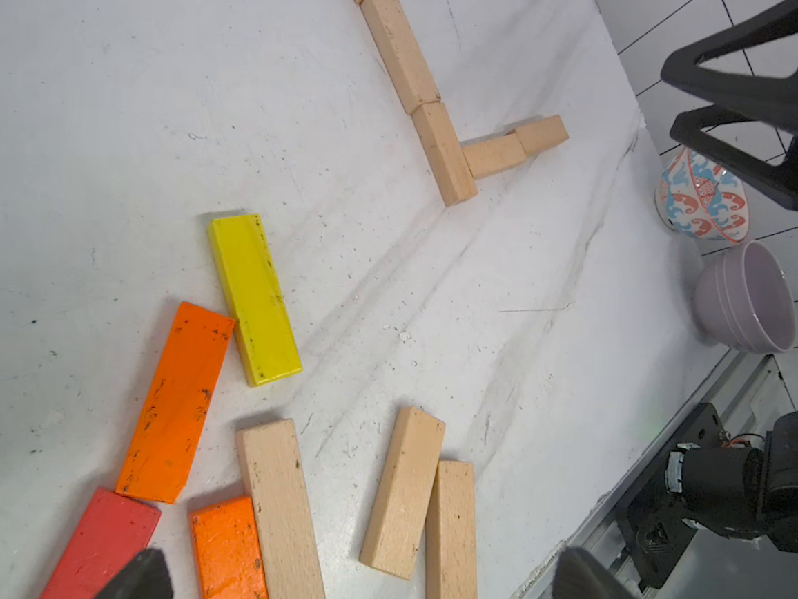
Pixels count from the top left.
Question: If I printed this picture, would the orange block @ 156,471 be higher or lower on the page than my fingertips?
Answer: In the picture, the orange block @ 156,471 appears higher than the fingertips.

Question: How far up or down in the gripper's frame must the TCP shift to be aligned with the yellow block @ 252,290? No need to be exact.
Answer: The gripper should go 2 cm down.

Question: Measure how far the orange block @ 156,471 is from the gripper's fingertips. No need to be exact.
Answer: 15 cm.

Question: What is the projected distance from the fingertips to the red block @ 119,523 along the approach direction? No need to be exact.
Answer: I'd say 8 cm.

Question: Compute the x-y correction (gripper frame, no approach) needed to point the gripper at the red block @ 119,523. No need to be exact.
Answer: To line the gripper up with the red block @ 119,523 in its own frame, it should move 10 cm to the left and 8 cm down.

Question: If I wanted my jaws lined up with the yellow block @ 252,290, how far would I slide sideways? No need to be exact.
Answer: Looks like 5 cm to the left.

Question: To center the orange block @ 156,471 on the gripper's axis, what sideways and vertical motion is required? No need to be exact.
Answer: Move the gripper 9 cm to the left and 7 cm down.

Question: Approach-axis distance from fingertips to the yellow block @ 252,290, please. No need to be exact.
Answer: About 17 cm, forward only.

